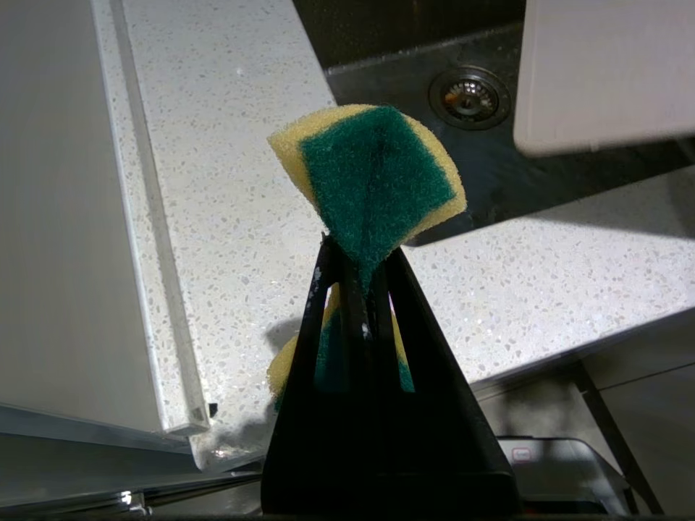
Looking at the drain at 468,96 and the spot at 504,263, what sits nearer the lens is the spot at 504,263.
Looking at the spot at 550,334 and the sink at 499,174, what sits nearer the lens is the spot at 550,334.
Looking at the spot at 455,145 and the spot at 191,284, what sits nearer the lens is the spot at 191,284.
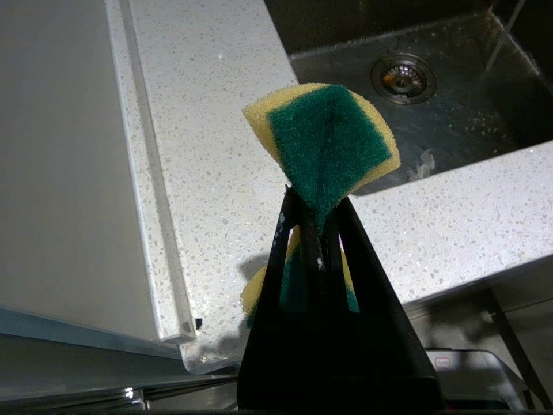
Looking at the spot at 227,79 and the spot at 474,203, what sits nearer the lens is the spot at 474,203.
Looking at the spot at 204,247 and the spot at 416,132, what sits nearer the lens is the spot at 204,247.
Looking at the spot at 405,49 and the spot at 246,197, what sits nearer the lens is the spot at 246,197.
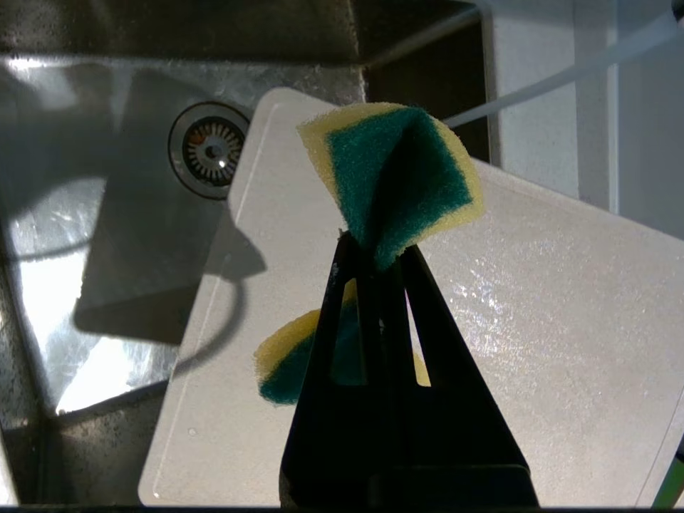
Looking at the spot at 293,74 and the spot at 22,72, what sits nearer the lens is the spot at 22,72.
